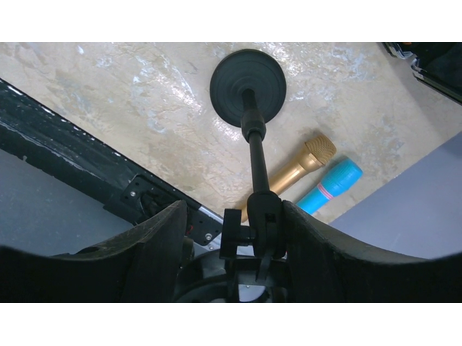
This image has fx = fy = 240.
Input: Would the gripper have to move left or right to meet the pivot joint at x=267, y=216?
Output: right
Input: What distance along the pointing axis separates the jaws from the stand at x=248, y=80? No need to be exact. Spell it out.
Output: twenty-four centimetres
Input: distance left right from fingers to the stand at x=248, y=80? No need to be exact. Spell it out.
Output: two centimetres right
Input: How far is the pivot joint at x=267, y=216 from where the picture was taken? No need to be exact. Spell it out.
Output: fourteen centimetres
